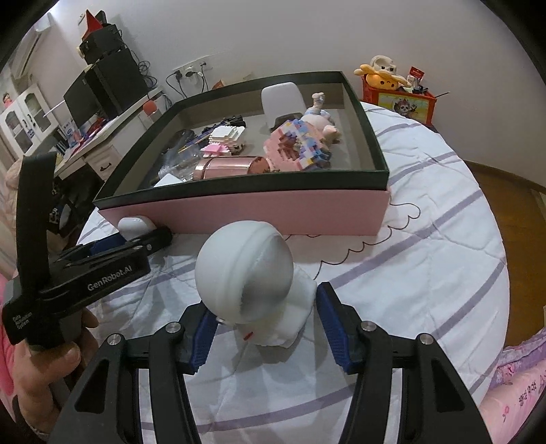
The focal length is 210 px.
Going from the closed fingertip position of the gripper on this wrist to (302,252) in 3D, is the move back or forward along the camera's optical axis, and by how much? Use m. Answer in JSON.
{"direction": "forward", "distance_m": 0.020}

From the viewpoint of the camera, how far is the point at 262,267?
0.080m

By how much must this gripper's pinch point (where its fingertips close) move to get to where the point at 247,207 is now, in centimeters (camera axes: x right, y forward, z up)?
(-1.5, 1.0, 5.5)

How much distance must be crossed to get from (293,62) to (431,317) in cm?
113.0

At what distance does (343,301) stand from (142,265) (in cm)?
13.3

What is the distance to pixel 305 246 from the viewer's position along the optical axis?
0.152 meters

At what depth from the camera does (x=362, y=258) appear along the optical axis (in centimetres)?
13.5

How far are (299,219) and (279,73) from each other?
3.525 ft

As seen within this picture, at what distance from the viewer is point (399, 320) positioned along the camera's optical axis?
105 mm

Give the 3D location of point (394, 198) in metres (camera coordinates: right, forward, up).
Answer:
(0.106, 0.154, 0.030)

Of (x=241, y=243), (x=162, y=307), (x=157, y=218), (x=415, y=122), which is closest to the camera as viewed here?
(x=241, y=243)

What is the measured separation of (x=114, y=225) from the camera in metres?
0.203

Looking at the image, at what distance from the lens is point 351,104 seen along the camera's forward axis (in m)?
0.188

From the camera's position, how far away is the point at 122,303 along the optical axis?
159 millimetres

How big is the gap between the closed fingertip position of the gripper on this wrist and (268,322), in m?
0.034

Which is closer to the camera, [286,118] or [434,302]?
[434,302]

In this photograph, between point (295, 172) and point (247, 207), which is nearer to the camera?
point (295, 172)

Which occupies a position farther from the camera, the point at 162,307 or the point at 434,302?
the point at 162,307

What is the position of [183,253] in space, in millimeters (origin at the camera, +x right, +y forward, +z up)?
(-76, 176, -17)

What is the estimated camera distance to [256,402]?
0.097 m

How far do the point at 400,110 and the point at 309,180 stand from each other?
36.57 inches

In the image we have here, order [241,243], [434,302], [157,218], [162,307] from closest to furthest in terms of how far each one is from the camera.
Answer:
[241,243], [434,302], [162,307], [157,218]

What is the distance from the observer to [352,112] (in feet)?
0.612

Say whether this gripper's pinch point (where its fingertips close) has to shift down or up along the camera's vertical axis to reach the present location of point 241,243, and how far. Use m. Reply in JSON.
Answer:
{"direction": "up", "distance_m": 0.033}

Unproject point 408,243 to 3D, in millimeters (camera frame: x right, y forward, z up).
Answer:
(102, 130, -7)

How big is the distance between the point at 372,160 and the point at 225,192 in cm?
10.4

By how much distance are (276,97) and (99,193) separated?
23.9 centimetres
